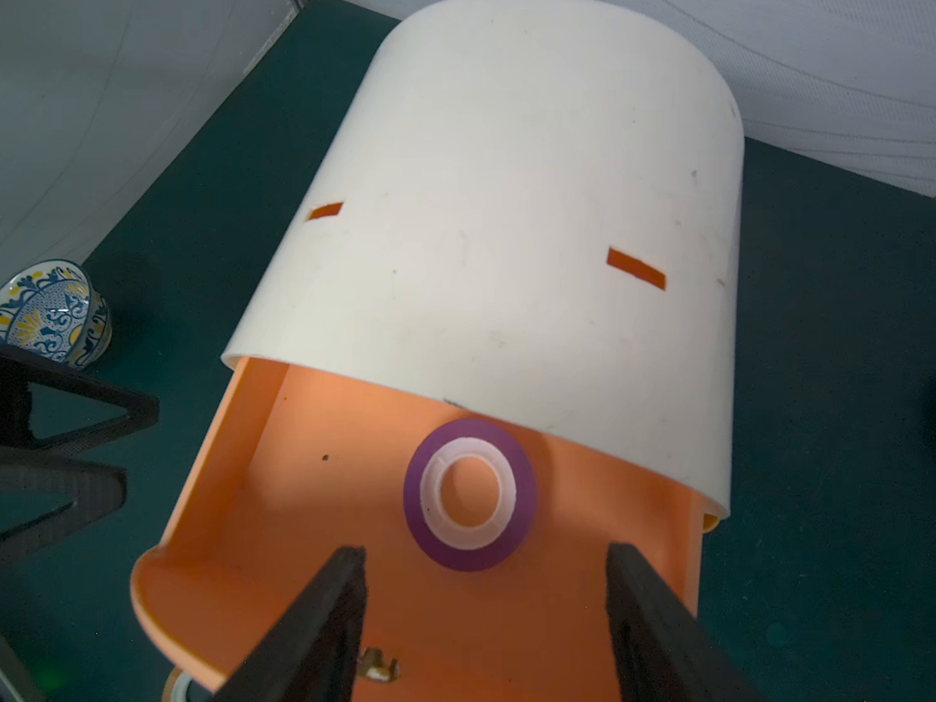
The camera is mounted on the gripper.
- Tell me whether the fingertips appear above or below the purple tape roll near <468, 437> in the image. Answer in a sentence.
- In the image, the fingertips are below the purple tape roll near <468, 437>.
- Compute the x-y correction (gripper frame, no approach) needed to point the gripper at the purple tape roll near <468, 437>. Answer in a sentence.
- To center the purple tape roll near <468, 437> on the tool axis, the gripper moves 0.5 cm to the left and 2.5 cm down.
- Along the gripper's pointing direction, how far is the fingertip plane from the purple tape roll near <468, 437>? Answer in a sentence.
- Measured along the approach axis, the fingertips are short of the purple tape roll near <468, 437> by 7.9 cm.
